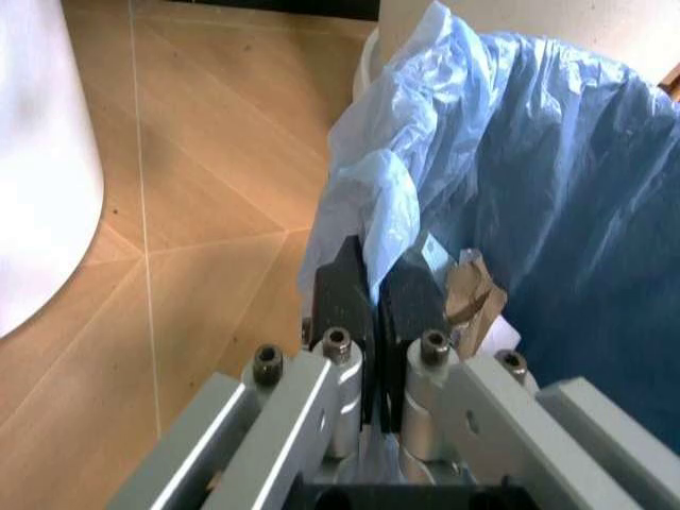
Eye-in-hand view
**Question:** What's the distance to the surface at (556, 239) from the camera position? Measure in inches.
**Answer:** approx. 9.0 inches

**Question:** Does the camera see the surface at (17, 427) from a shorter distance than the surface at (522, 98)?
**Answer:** nope

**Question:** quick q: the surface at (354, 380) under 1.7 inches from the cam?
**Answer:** nope

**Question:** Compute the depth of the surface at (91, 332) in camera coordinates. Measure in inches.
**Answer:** approx. 16.5 inches

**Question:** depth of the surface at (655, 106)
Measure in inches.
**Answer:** approx. 6.7 inches

